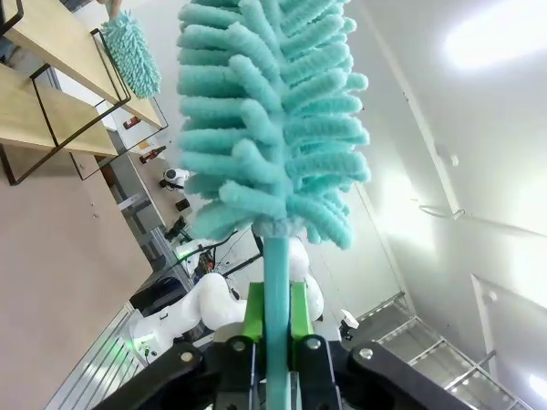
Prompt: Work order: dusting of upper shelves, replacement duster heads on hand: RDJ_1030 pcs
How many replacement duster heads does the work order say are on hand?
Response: The work order says RDJ_1030 pcs are on hand.

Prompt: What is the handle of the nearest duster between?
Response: The handle is between the green pads of your gripper.

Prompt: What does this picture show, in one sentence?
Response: It shows a gripper holding a fluffy teal duster in a bright white room, with a white robot arm and wooden shelves in the background.

Prompt: What distance separates the fluffy teal microfibre duster at (267, 109) from the camera? Answer in a sentence.
Response: Measured from the camera, the fluffy teal microfibre duster at (267, 109) is 0.10 m away.

Prompt: Estimate the distance between the camera and the point at (179, 214). Tell me briefly.
Response: The depth of the point at (179, 214) is 2.54 m.

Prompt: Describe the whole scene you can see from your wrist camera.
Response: A gripper with dark fingers and bright green pads is holding a fluffy teal duster upright in the middle of the view. Behind it are a white robot arm, a white wall and ceiling with bright lights, and some metal framing. At the upper left are light wooden shelves with black metal frames, with another fluffy teal duster beside them.

Prompt: When you look at this photo, can you tell me which of the two, the point at (428, 169) or the point at (494, 185), is positioned farther away from the camera that took it? Answer in a sentence.
Response: Of the point at (428, 169) and the point at (494, 185), the more distant from the viewpoint is the point at (428, 169).

Prompt: State how much farther from the camera the point at (142, 5) is than the point at (400, 65). Answer in a sentence.
Response: Taking the point at (400, 65) as the reference, the point at (142, 5) is farther away by 0.43 m.

